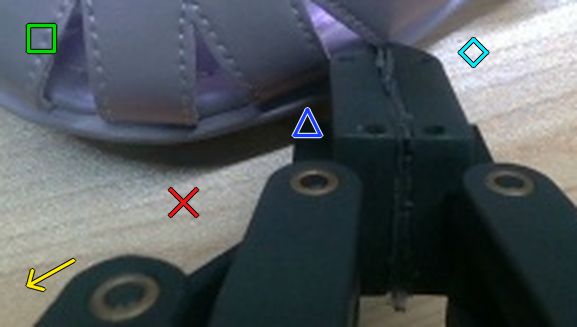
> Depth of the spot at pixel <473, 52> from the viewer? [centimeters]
11.6cm
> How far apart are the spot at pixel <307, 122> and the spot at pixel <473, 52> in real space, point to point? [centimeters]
4.2cm
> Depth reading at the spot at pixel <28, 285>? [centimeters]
10.8cm
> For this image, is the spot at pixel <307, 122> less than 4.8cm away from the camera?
no
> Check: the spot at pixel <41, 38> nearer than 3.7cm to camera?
no
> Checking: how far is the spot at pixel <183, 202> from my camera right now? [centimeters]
11.0cm
